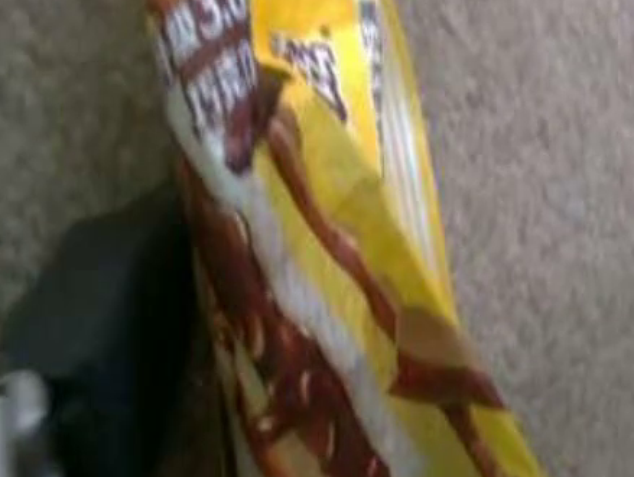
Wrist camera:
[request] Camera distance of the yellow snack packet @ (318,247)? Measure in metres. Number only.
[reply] 0.089
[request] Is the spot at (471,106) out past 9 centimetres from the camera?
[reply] yes
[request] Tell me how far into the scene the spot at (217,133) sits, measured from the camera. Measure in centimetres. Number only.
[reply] 7.8
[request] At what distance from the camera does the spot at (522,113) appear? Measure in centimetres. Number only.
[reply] 18.2
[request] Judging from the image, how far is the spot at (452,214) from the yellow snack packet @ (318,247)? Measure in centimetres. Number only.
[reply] 7.8
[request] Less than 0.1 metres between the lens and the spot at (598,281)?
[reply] no
